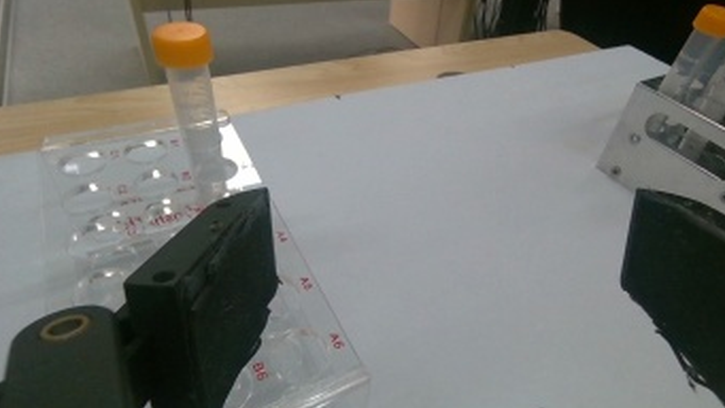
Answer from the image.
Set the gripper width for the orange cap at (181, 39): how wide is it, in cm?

2.1 cm wide.

